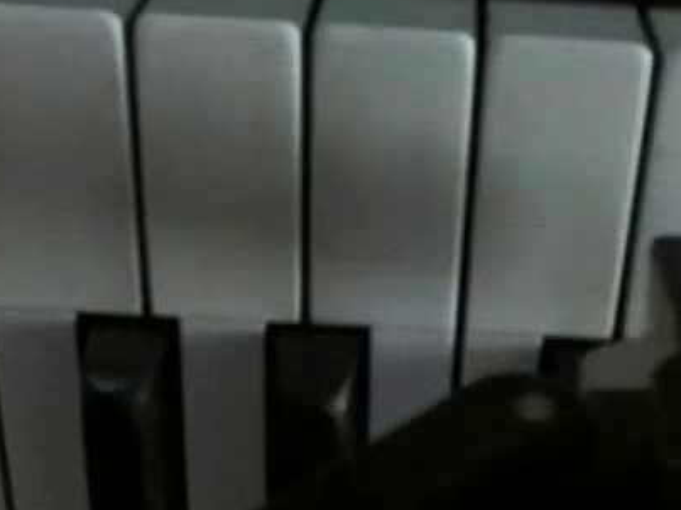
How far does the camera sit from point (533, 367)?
19.0cm
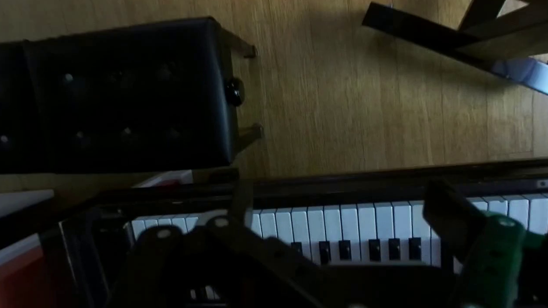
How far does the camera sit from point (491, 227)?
11.6cm
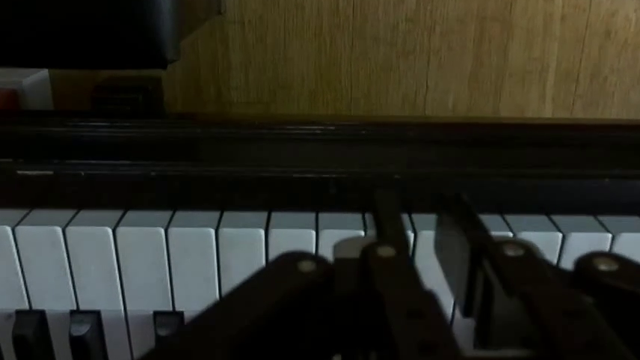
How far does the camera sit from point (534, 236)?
26.2cm
